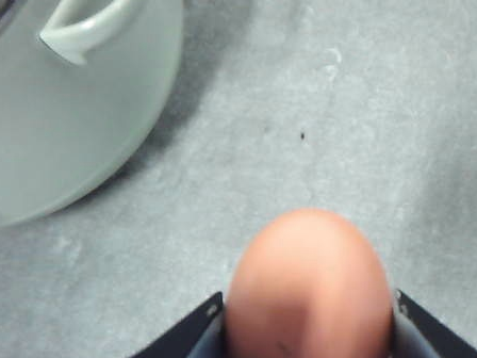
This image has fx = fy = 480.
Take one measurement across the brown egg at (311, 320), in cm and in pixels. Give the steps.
Real size ≈ 4.0 cm
Edges: (224, 326), (391, 316)
Size in the image = √((391 − 224)² + (326 − 316)²) = 167 px
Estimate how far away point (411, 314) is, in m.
0.114
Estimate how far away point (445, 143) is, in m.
0.285
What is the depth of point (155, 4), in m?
0.258
